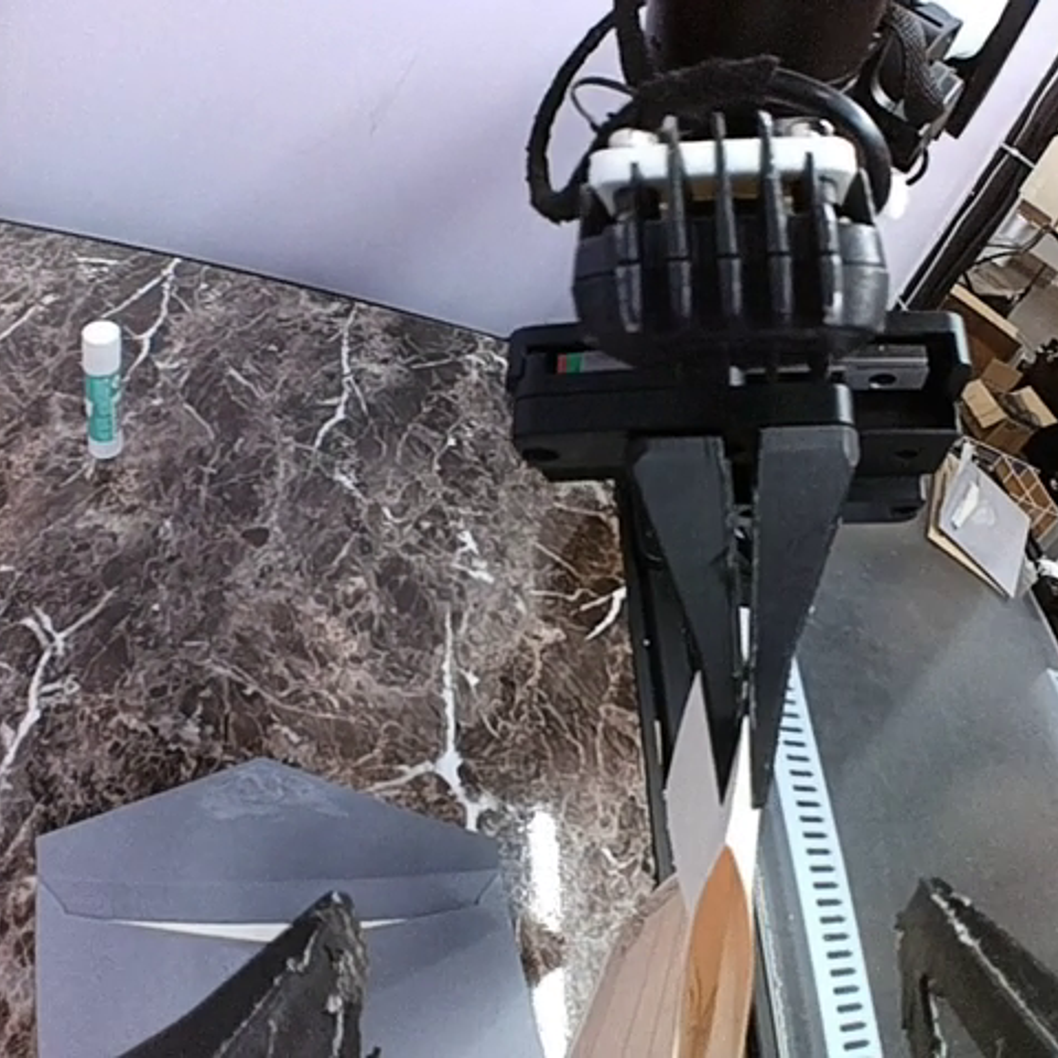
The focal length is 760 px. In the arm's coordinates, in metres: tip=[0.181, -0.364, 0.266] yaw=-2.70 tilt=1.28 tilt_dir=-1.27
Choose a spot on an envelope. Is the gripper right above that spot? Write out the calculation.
Envelope: pixel (164, 891)
Going straight down, the gripper lands: below the image
Error right in the image ≈ -0.111 m
Error up in the image ≈ 0.057 m
Image right, in the arm's axes = (cos(yaw), sin(yaw)) = (cos(-2.70), sin(-2.70)) = (-0.904, -0.427)
Image up, in the arm's axes = (-sin(yaw), cos(yaw)) = (0.427, -0.904)
Move = error right * image right + error up * image up = -0.111 * (-0.904, -0.427) + 0.057 * (0.427, -0.904) = (0.125, -0.004) m
Goal = tip + move = (0.181, -0.364) + (0.125, -0.004) = (0.306, -0.368) m
Distance to move = sqrt(0.125^2 + (-0.004)^2) = 0.125 m
Lined up (within 0.02 m)? 0.125 >= 0.02, so no
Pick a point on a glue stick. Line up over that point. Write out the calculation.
Glue stick: pixel (100, 336)
Going straight down, the gripper lands: below the image
Error right in the image ≈ -0.250 m
Error up in the image ≈ 0.300 m
Image right, in the arm's axes = (cos(yaw), sin(yaw)) = (cos(-2.70), sin(-2.70)) = (-0.904, -0.427)
Image up, in the arm's axes = (-sin(yaw), cos(yaw)) = (0.427, -0.904)
Move = error right * image right + error up * image up = -0.250 * (-0.904, -0.427) + 0.300 * (0.427, -0.904) = (0.354, -0.164) m
Goal = tip + move = (0.181, -0.364) + (0.354, -0.164) = (0.535, -0.528) m
Distance to move = sqrt(0.354^2 + (-0.164)^2) = 0.390 m
Lined up already (within 0.02 m)? 0.390 >= 0.02, so no
